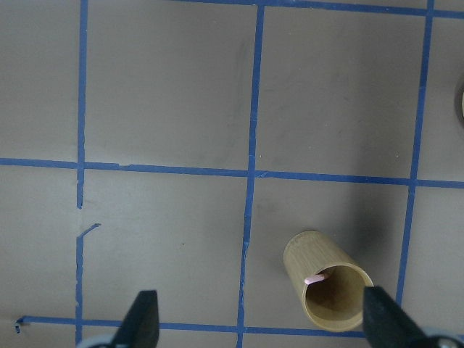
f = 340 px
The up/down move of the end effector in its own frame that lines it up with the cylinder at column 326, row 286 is 13.6 cm down.
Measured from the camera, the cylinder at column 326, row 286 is 47.6 cm away.
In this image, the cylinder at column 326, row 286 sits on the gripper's right.
